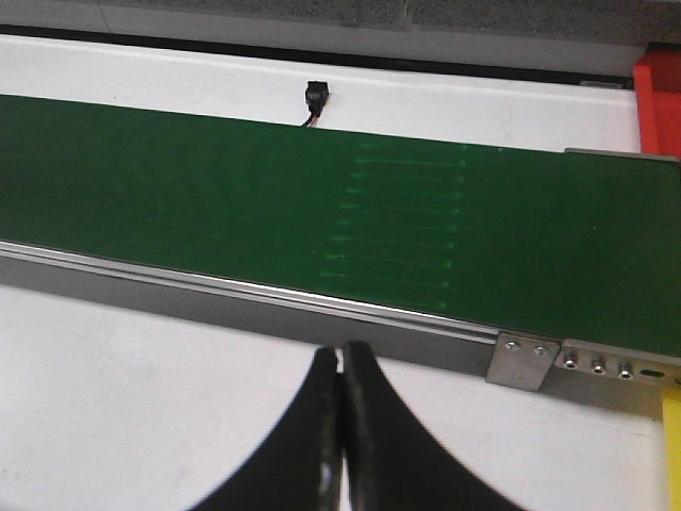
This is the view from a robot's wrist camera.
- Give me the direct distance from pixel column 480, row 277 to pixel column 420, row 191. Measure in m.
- about 0.078 m
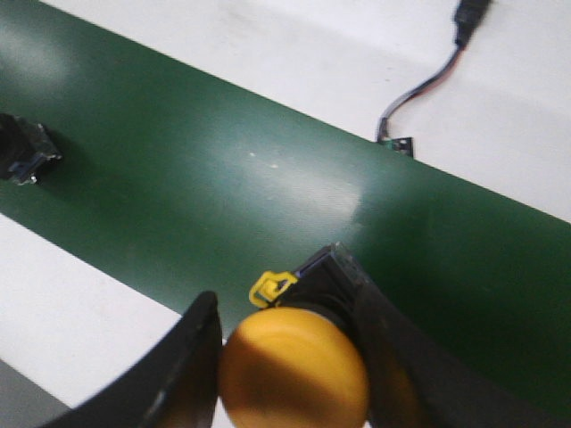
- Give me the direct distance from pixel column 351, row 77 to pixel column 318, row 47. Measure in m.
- about 0.035 m
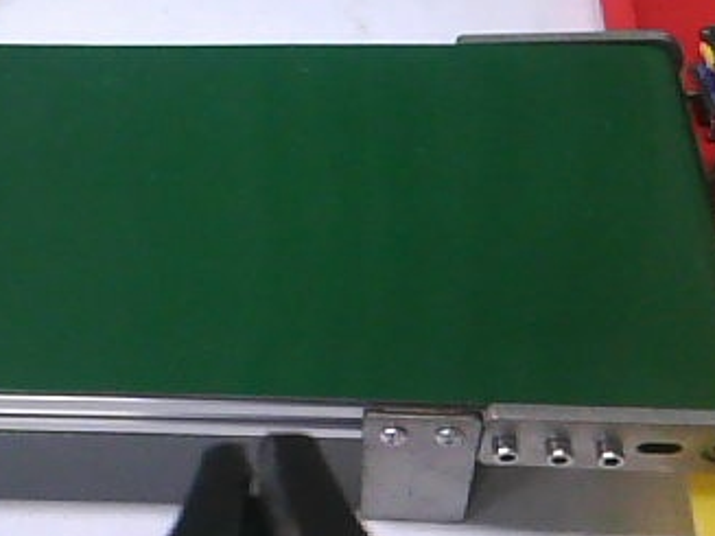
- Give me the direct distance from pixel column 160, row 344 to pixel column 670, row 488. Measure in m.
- about 0.173 m
